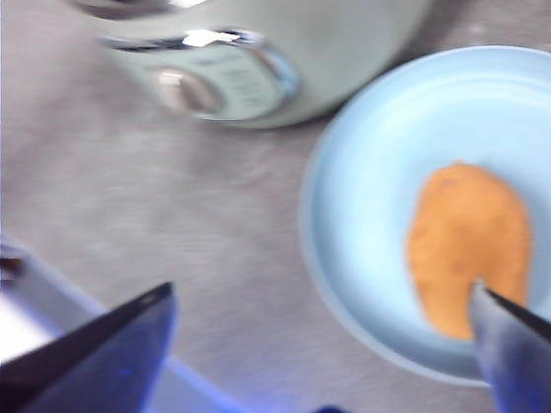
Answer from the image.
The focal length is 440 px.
**Question:** Please report the distance between the fingertips and the oval orange-brown potato. A rough figure will do.
**Answer:** 4 inches

**Question:** How far apart are the jaw tips and the wide shallow matte blue plate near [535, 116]? A rough figure will do.
**Answer:** 8 inches

